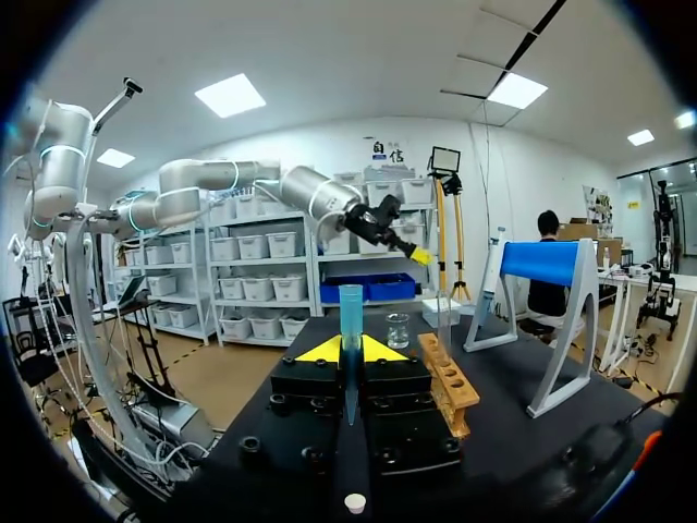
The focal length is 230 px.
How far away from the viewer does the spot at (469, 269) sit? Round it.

Close to 98 inches.

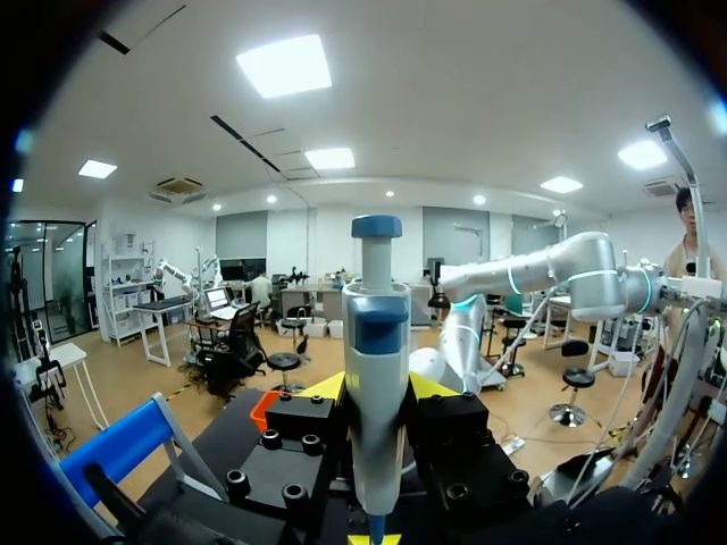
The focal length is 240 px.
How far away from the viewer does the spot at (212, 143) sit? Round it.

Close to 74 inches.

